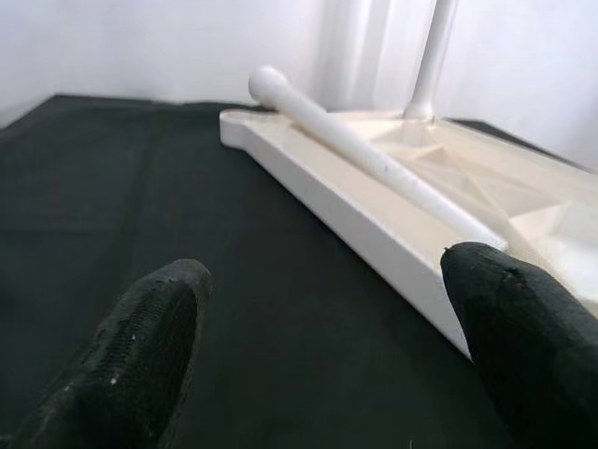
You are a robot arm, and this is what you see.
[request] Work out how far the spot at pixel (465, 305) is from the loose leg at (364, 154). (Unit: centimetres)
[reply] 23 centimetres.
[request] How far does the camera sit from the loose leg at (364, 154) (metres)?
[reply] 0.30 metres.
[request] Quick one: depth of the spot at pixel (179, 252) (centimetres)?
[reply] 26 centimetres.
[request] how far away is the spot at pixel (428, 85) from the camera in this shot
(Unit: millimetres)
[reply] 507 millimetres.
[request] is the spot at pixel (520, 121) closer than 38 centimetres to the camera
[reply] No.
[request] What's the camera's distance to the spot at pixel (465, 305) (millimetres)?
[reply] 82 millimetres.
